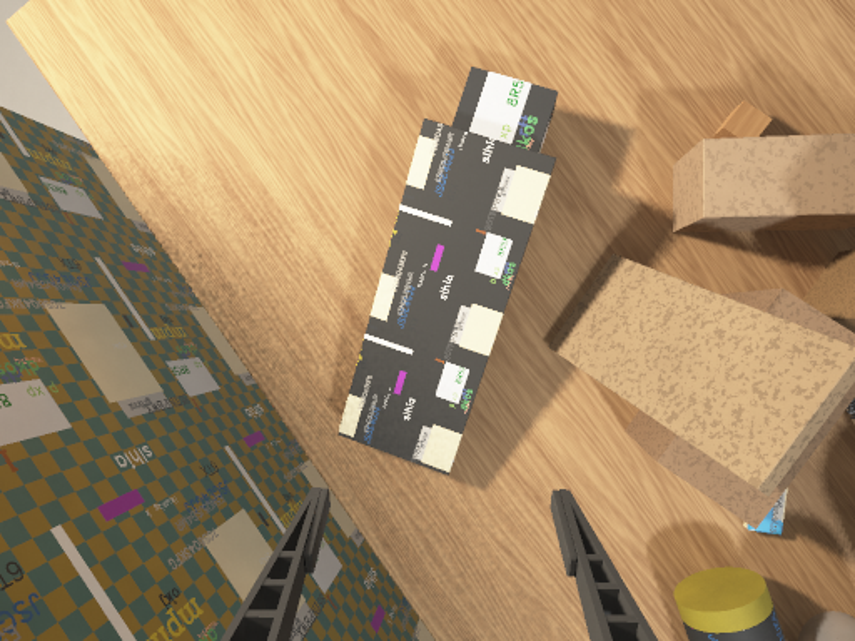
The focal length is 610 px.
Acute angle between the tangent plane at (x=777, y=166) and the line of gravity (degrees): 90 deg
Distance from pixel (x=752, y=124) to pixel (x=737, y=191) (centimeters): 8 centimeters
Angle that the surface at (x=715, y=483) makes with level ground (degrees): 0 deg
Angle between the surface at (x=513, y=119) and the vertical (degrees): 90 deg
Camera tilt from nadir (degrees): 7 deg
